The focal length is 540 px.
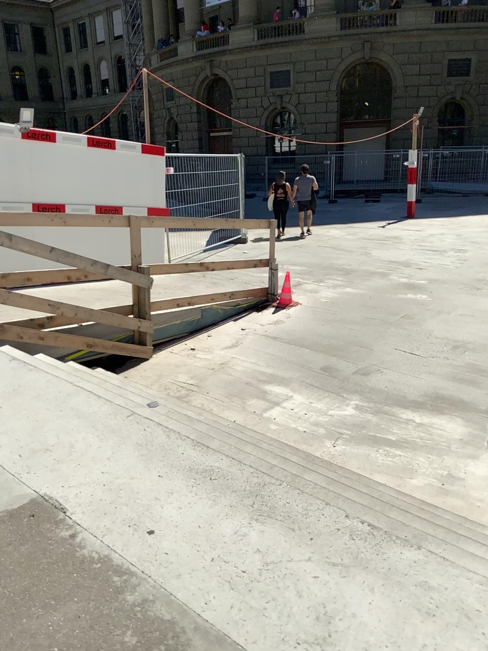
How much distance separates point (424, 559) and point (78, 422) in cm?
182

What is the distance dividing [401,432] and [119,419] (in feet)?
7.95

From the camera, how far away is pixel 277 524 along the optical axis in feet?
6.63

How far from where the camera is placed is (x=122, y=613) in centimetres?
167

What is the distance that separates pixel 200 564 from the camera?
185 cm

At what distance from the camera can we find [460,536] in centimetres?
217

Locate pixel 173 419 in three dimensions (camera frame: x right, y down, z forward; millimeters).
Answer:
(-391, 520, 2934)

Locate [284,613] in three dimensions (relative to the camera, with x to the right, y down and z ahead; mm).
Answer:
(121, 881, 1648)

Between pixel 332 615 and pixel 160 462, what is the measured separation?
1061 mm

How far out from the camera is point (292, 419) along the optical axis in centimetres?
473

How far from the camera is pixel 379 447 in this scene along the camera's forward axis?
4113mm

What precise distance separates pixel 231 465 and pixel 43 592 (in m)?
0.90

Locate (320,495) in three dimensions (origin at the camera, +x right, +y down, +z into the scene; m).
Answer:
(0.36, 0.82, 2.57)

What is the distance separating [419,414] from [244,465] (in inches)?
102

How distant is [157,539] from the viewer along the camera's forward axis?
198cm

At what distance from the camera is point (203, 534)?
1989 millimetres

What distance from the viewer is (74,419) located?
2.88 metres
